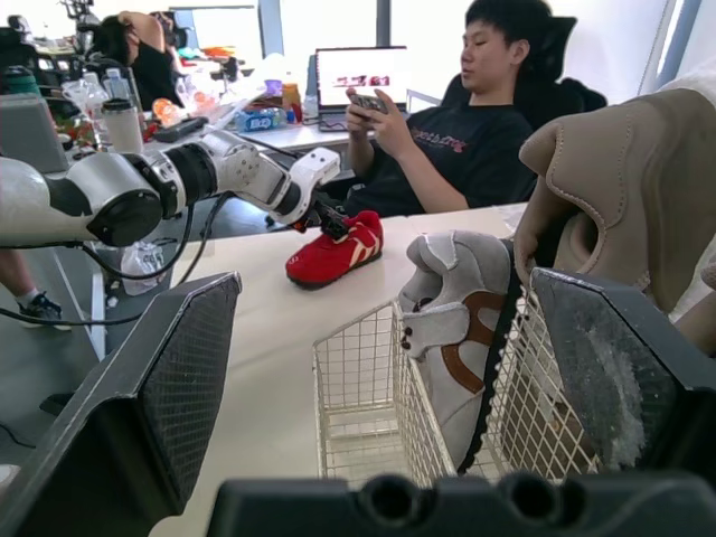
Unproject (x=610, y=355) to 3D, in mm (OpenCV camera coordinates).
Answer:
(42, 15, 72)

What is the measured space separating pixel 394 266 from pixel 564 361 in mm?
551

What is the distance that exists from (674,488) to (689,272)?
0.641 ft

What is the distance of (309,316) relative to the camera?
539 mm

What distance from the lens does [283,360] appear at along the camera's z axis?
1.535ft

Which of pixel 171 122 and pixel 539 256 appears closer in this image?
pixel 539 256

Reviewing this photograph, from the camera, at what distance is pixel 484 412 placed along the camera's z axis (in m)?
0.273

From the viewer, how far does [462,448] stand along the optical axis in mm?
271

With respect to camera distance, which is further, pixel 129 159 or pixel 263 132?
pixel 263 132

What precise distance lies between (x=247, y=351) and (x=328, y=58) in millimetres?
1333

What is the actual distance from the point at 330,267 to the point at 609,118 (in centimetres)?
41.8

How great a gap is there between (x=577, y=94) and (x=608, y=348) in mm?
1094

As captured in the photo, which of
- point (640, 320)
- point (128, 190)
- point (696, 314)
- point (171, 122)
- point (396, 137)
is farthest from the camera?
point (171, 122)

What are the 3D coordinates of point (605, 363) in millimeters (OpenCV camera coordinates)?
(42, 16, 73)

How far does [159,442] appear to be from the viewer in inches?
2.49

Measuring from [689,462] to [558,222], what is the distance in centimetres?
19.7

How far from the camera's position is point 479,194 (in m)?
0.945

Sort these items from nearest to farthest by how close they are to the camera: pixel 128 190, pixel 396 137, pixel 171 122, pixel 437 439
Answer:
pixel 437 439, pixel 128 190, pixel 396 137, pixel 171 122

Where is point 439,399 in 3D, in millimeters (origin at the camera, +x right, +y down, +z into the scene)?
(49, 81, 264)

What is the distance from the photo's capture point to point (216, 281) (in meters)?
0.090

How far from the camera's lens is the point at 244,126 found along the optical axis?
1495 millimetres

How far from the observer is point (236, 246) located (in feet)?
2.271

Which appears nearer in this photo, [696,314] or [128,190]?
[696,314]
